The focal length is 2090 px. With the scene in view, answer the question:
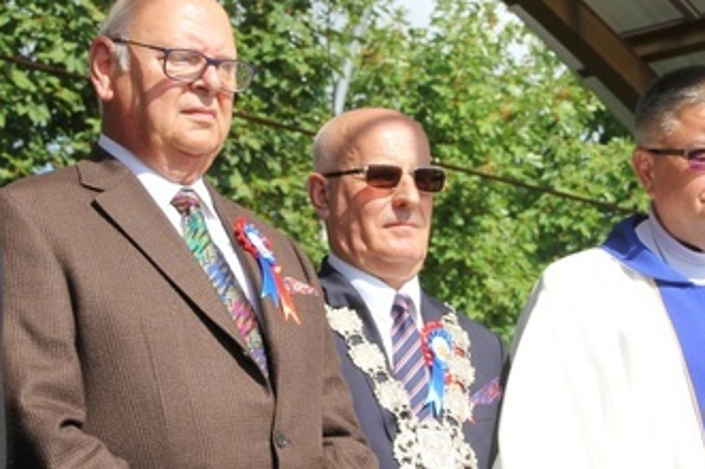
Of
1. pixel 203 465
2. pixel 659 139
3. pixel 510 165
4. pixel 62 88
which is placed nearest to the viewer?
pixel 203 465

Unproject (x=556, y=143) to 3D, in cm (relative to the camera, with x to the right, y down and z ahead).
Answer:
(231, -102, 2365)

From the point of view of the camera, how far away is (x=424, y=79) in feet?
68.1

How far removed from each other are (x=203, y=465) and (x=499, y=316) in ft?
52.0

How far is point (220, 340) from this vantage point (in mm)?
4210

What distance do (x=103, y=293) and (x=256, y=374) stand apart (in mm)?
354

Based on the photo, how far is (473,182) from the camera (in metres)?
20.1

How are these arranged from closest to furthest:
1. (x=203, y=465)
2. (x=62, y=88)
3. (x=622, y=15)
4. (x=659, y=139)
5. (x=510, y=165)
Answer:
(x=203, y=465) < (x=659, y=139) < (x=622, y=15) < (x=62, y=88) < (x=510, y=165)

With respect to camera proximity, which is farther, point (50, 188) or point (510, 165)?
point (510, 165)

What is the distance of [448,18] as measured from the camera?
22630 millimetres

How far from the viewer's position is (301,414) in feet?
14.0

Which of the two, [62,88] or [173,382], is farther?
[62,88]

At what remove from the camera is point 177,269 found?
4240mm

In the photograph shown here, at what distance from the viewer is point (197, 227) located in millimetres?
4438

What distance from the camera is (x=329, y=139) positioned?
5.30 meters

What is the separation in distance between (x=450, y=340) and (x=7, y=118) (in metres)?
9.19

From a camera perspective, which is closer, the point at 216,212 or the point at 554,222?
the point at 216,212

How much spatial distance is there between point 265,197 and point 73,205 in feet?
35.0

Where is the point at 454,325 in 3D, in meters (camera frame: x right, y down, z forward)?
(0.25, 0.22, 5.17)

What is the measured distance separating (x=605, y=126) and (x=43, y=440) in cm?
2296

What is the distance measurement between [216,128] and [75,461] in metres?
0.94

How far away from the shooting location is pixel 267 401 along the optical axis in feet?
13.8

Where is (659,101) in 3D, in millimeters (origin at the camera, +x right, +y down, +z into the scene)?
(759, -329, 5197)
